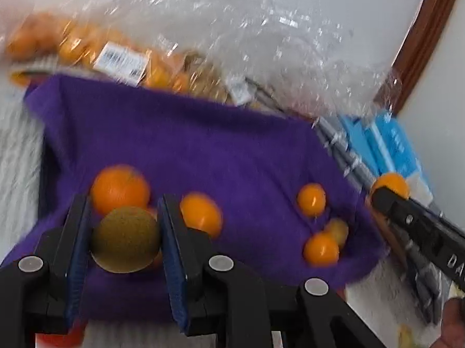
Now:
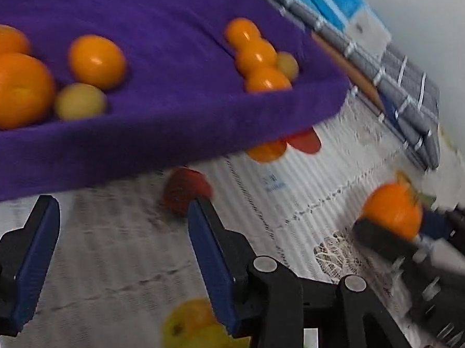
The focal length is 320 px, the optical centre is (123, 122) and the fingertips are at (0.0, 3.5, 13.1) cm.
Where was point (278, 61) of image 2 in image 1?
[334, 228]
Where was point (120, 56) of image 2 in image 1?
[219, 218]
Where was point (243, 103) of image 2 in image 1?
[299, 267]
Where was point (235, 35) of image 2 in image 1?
[306, 200]
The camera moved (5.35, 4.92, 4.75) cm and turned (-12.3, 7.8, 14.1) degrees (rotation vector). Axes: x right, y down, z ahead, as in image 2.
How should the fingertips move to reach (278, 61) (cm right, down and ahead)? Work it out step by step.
Match in image 1: (334, 228)
Lens distortion: too large to triangulate
Depth ≈ 24.0 cm
Right of the camera ≈ 12.9 cm
Down from the camera ≈ -5.1 cm
Offset = (right, down, depth) − fingertips = (12.9, -5.1, 24.0) − (0.0, 3.5, 13.1) = (12.9, -8.6, 10.9) cm
Between the fingers? no
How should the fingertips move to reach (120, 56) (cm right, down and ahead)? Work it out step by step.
Match in image 1: (219, 218)
Lens distortion: too large to triangulate
Depth ≈ 19.2 cm
Right of the camera = (x − centre x) × depth / focal length = (120 − 123) × 19.2 / 320 = -0.2 cm
Down from the camera = (y − centre y) × depth / focal length = (56 − 122) × 19.2 / 320 = -4.0 cm
Offset = (right, down, depth) − fingertips = (-0.2, -4.0, 19.2) − (0.0, 3.5, 13.1) = (-0.2, -7.5, 6.1) cm
Between the fingers? no
